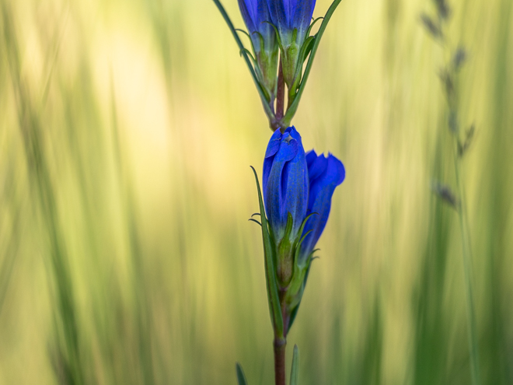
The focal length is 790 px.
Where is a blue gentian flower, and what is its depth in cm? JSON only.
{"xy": [255, 1], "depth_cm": 19.1}
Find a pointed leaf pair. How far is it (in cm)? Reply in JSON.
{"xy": [270, 268], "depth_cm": 18.3}
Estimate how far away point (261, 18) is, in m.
0.190
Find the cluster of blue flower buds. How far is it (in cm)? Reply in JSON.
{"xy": [289, 33], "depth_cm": 19.0}
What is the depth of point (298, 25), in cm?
18.8
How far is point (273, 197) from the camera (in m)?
0.185
